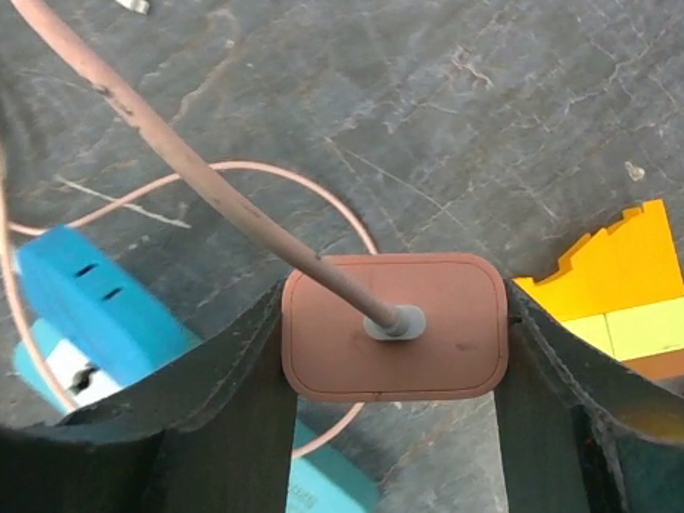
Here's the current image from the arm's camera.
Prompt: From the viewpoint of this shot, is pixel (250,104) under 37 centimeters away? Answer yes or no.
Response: yes

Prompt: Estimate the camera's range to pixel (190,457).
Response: about 7.1 centimeters

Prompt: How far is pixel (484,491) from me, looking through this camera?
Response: about 27.3 centimeters

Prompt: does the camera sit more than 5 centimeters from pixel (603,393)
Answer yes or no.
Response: yes

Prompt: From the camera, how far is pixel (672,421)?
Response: about 6.8 centimeters

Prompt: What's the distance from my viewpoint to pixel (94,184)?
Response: about 30.7 centimeters

